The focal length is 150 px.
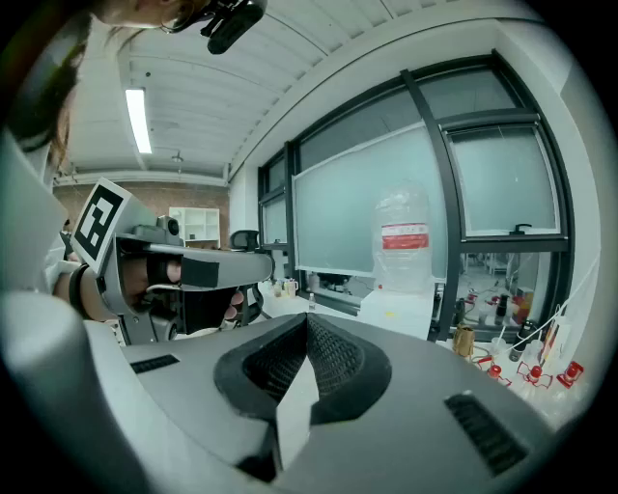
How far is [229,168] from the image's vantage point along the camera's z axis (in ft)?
8.91

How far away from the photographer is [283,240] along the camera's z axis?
83.24 inches

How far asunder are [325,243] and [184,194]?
3.06m

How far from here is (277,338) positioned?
0.241 feet

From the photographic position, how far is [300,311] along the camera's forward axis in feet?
4.81

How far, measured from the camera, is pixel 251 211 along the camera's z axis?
2.43m

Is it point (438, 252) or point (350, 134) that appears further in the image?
point (350, 134)

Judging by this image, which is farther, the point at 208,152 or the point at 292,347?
the point at 208,152

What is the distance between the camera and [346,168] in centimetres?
127.8

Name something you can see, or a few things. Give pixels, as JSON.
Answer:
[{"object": "large clear bottle", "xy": [405, 241]}]

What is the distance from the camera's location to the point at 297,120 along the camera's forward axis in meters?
1.44

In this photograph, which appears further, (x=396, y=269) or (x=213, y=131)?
(x=213, y=131)

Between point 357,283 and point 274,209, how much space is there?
1.64 meters

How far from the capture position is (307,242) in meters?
1.75

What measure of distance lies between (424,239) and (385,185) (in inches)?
28.93

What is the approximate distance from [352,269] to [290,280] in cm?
78.6

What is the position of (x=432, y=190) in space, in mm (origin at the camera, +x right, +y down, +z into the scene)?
(855, -371, 799)

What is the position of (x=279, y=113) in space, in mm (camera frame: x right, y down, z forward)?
(-355, -1590, 1401)
